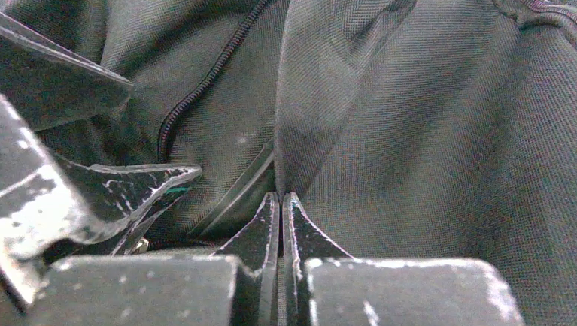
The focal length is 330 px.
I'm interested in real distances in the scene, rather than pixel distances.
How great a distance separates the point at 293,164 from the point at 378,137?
43 millimetres

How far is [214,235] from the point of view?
16.1cm

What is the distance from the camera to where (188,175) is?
0.448 feet

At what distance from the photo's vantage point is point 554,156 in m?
0.123

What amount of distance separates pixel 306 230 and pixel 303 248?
0.047 ft

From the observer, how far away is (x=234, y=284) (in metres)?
0.034

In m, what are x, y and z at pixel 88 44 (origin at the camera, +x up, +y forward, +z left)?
(0.068, 0.183, 0.114)

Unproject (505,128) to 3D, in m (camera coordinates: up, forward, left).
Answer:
(0.015, 0.138, -0.093)

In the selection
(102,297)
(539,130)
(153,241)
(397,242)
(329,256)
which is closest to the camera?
(102,297)

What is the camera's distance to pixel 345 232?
157 mm

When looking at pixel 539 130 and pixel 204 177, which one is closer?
pixel 539 130

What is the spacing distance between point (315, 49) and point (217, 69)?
0.051 m

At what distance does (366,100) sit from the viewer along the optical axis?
15.1 cm

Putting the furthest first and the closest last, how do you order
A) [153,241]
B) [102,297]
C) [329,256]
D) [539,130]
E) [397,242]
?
[153,241] → [397,242] → [539,130] → [329,256] → [102,297]

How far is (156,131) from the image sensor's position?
17.1 cm

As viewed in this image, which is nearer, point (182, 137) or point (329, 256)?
point (329, 256)

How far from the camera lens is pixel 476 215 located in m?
0.144

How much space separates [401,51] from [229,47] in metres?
0.081

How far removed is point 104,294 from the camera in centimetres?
3.2

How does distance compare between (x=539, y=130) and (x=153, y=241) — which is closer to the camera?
(x=539, y=130)

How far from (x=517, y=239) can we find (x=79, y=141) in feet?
0.698

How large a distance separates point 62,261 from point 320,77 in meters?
0.119

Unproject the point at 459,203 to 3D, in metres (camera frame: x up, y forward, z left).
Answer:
(-0.019, 0.148, -0.078)
